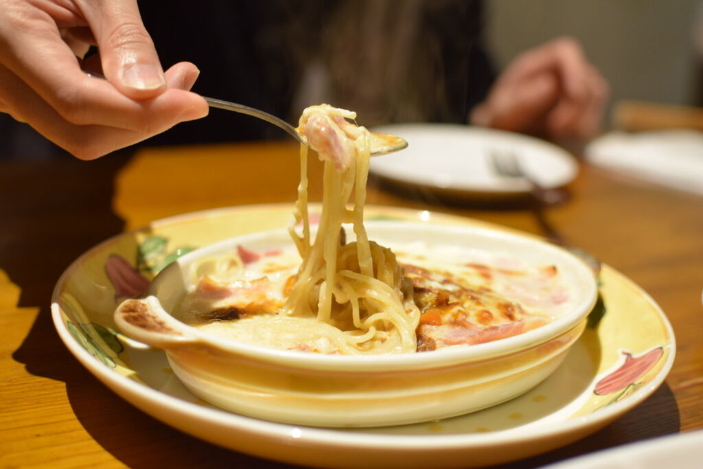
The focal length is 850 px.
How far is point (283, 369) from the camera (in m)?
0.301
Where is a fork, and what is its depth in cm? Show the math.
Pixel: (539, 202)
Endpoints: (497, 150), (596, 275)
Apparent size = √((596 − 497)² + (275 − 150)²) = 159 px
Real size ≈ 10.2 cm
Depth = focal length × real size ÷ apparent size = 850 × 10.2 ÷ 159 = 54.5 cm
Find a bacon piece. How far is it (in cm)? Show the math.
Pixel: (329, 141)
Endpoints: (311, 117), (349, 165)
Apparent size = √((349 − 311)² + (165 − 117)²) = 61 px
Real size ≈ 2.5 cm
Depth = focal length × real size ÷ apparent size = 850 × 2.5 ÷ 61 = 34.8 cm
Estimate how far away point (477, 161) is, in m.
0.622
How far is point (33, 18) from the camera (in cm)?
33.5
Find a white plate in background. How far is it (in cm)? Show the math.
Pixel: (470, 158)
Endpoints: (372, 158), (577, 166)
Apparent size = √((577 − 372)² + (166 − 158)²) = 205 px
Real size ≈ 14.9 cm
Depth = focal length × real size ÷ apparent size = 850 × 14.9 ÷ 205 = 61.8 cm
